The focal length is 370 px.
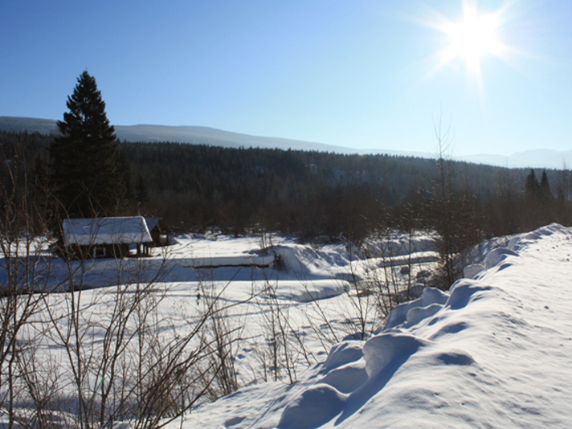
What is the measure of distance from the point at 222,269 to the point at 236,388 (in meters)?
19.0

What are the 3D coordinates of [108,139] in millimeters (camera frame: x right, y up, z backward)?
(-13412, 5652, -27946)

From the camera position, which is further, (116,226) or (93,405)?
(116,226)

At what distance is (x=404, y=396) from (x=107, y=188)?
28637 mm

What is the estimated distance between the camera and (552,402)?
2.48m

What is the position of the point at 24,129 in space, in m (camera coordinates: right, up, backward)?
(-2.39, 0.77, -3.38)

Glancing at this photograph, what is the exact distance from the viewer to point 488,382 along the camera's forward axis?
2655 mm

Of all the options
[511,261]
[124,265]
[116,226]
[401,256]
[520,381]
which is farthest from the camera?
[401,256]

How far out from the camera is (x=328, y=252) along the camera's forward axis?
28.0 metres

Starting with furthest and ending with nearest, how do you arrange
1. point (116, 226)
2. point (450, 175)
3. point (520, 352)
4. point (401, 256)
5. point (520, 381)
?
point (401, 256)
point (116, 226)
point (450, 175)
point (520, 352)
point (520, 381)

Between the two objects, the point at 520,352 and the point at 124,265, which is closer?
the point at 520,352

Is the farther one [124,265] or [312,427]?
[124,265]

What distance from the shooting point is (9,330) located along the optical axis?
276 centimetres

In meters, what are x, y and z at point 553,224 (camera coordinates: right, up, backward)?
(14.73, -0.56, -20.95)

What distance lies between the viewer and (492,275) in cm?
720

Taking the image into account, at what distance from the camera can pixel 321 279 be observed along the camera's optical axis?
22.3 m

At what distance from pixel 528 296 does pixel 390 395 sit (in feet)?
13.3

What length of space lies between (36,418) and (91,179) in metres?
25.8

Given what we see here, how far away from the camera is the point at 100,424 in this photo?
10.5ft

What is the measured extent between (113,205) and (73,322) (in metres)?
26.0

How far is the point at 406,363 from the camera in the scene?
3004 mm

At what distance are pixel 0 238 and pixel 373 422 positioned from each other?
3.04 m

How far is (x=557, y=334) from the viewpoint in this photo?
3.85 m
